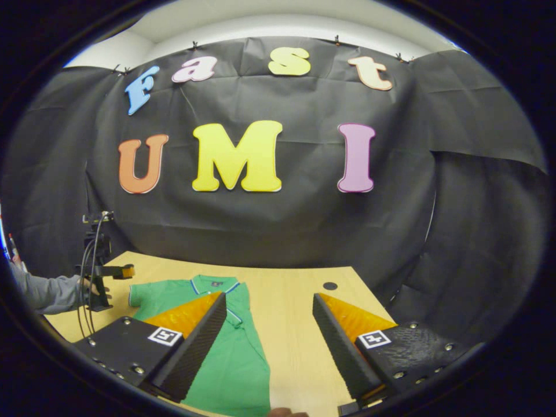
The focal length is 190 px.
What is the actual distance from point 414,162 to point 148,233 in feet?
4.190

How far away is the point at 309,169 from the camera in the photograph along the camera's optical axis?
676mm

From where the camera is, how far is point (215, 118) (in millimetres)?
657

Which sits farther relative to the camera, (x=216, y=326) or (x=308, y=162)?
(x=308, y=162)

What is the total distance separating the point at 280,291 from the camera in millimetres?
562

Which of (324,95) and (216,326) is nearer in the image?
(216,326)

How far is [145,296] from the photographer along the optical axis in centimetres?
43.4

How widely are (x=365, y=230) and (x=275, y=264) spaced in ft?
1.335

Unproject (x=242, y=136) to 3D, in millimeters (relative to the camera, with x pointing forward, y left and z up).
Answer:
(668, 137, 318)

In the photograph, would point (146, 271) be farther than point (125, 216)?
No

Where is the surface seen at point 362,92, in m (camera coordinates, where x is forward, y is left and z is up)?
(0.638, -0.397, 0.613)

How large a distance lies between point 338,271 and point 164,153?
923 millimetres

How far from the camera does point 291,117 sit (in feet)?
2.173

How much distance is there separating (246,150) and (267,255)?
47.3 centimetres

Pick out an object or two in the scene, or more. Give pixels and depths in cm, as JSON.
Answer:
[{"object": "booth wall", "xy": [271, 231], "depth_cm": 70.2}]

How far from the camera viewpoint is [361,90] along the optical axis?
0.637m

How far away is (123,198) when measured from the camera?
2.183ft

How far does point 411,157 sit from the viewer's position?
0.655 m
